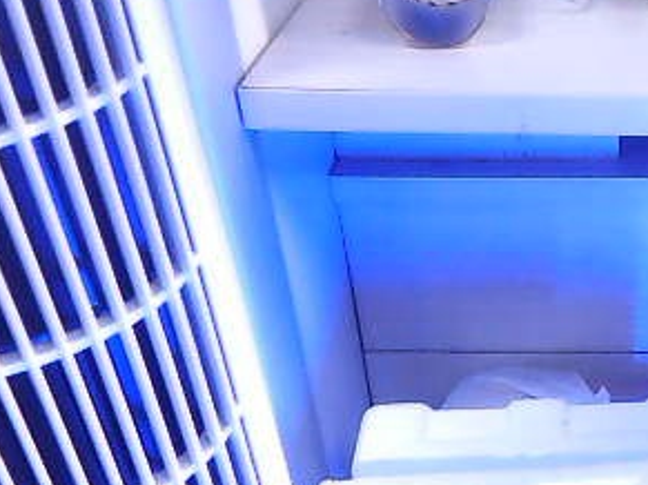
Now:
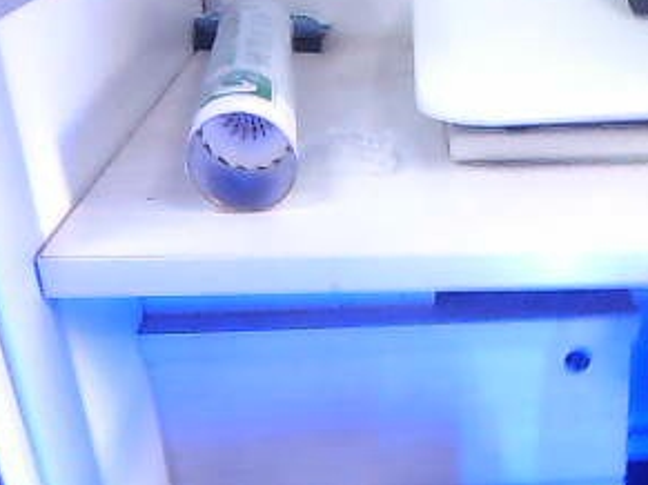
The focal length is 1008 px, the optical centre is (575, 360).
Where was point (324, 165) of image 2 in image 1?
[514, 2]
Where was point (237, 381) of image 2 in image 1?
[420, 228]
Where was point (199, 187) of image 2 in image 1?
[391, 22]
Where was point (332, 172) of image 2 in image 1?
[523, 9]
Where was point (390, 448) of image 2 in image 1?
[566, 303]
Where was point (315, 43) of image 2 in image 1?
out of view
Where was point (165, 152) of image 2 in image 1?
out of view
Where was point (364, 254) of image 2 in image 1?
[553, 92]
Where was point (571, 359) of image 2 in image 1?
out of view
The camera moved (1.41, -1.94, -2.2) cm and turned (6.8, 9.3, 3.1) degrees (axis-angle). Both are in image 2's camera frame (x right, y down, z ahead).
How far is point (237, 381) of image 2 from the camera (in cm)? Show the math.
Same point in image 1: (420, 228)
Lens distortion: small
Corrected for the turn = (420, 228) rotated by (-6.8, -9.3, -3.1) degrees = (245, 359)
Parallax in y = 359 - 381 = -22 px
Pixels from centre = 359 - 360 = -1 px
Depth = (focal length * move down - pixels from centre * move ahead) / parallax = (1008 * (-1.94) - (-1) * (-2.2)) / (-22) = (-1955.52 - 2.2) / (-22) = -1957.72 / (-22) = 89.0 cm
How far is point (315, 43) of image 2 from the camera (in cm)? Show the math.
Same point in image 1: out of view, so can't triangulate
Depth ≈ 110.1 cm
